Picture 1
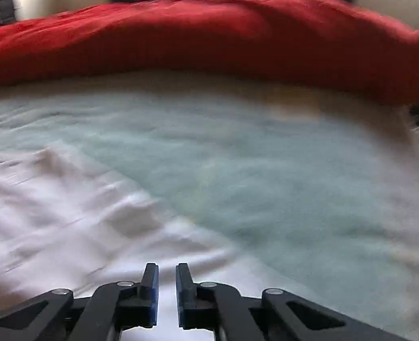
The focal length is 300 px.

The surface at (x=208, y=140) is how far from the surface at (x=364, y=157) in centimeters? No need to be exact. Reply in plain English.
The vector from the surface at (x=364, y=157) to the surface at (x=208, y=140) has a length of 19 cm.
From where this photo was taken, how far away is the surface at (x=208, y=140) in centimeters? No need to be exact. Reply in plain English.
The distance from the camera to the surface at (x=208, y=140) is 35 cm.
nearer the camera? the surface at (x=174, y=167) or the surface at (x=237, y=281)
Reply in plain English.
Of the surface at (x=174, y=167) and the surface at (x=237, y=281), nearest the camera position is the surface at (x=237, y=281).
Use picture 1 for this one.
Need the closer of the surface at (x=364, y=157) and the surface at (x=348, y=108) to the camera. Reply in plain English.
Between the surface at (x=364, y=157) and the surface at (x=348, y=108), the one closer to the camera is the surface at (x=364, y=157).
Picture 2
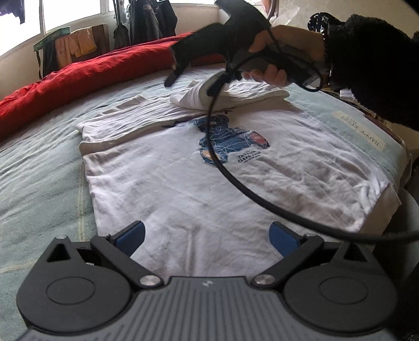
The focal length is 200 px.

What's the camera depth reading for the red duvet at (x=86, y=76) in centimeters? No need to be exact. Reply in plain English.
The z-distance from the camera to the red duvet at (x=86, y=76) is 51 cm.
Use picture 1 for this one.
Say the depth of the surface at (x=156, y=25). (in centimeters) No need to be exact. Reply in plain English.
By my estimate, the surface at (x=156, y=25) is 49 cm from the camera.
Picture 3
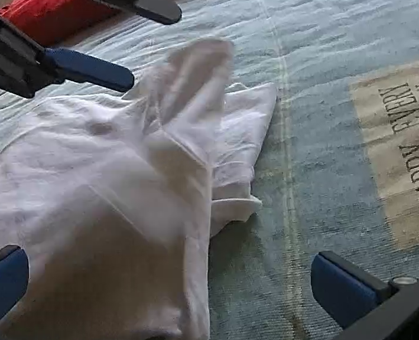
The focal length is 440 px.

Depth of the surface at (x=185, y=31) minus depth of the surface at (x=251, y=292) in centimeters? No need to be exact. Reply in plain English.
The depth gap between the surface at (x=251, y=292) and the farther surface at (x=185, y=31) is 34 cm.
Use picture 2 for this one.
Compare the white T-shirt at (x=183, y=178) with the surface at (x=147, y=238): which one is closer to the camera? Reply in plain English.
In the depth comparison of the white T-shirt at (x=183, y=178) and the surface at (x=147, y=238), the closer one is the surface at (x=147, y=238).
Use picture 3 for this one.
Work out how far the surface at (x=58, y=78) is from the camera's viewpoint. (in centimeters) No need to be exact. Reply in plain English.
The surface at (x=58, y=78) sits 27 cm from the camera.
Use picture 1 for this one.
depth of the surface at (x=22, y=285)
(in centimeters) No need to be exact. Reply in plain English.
The depth of the surface at (x=22, y=285) is 16 cm.
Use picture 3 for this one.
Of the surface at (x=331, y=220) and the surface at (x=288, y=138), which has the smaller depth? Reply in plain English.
Looking at the surface at (x=331, y=220) and the surface at (x=288, y=138), what sits nearer the lens is the surface at (x=331, y=220).
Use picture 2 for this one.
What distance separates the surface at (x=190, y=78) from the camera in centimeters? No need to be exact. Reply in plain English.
The surface at (x=190, y=78) appears at a camera distance of 56 cm.
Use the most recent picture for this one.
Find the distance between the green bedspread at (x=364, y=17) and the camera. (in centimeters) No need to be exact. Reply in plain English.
The green bedspread at (x=364, y=17) appears at a camera distance of 40 cm.
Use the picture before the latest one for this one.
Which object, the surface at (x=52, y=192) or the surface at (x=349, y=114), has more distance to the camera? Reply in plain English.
When the surface at (x=52, y=192) and the surface at (x=349, y=114) are compared by camera distance, the farther is the surface at (x=349, y=114).
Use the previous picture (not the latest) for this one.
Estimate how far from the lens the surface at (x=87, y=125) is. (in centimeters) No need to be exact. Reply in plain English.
The camera is separated from the surface at (x=87, y=125) by 30 cm.
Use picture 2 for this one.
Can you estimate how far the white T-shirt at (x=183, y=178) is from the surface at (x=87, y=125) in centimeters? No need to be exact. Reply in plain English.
Between the surface at (x=87, y=125) and the white T-shirt at (x=183, y=178), the distance is 23 cm.
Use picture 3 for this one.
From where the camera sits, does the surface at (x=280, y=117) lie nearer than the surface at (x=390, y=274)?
no
